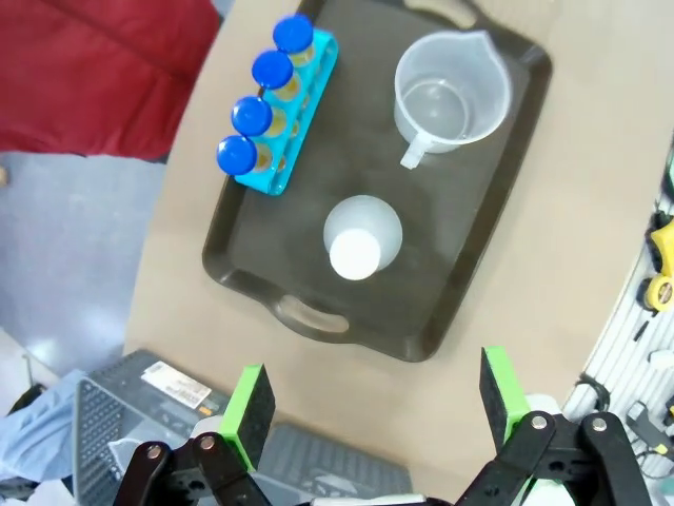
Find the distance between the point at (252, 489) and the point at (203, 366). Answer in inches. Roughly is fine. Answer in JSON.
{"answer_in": 17}
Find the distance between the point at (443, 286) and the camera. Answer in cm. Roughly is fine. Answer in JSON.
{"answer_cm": 42}
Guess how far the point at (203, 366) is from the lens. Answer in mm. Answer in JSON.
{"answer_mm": 477}
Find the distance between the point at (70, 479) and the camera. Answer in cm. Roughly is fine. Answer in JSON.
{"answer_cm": 121}
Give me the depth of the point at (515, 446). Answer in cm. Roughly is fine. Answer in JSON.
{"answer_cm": 8}
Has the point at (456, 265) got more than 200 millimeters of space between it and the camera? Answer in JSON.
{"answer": true}
